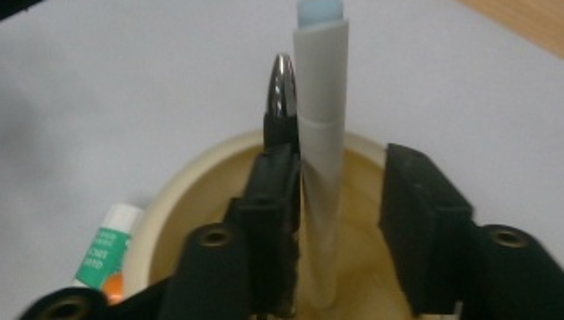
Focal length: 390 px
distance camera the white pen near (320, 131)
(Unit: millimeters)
Its depth is about 82mm.

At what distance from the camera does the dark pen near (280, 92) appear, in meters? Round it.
It's about 0.09m away.

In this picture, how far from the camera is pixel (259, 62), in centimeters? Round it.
27cm.

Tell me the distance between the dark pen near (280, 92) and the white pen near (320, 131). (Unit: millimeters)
They're about 14mm apart.

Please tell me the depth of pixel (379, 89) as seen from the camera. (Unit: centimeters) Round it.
It's 25cm away.

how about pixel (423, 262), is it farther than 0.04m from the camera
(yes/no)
yes

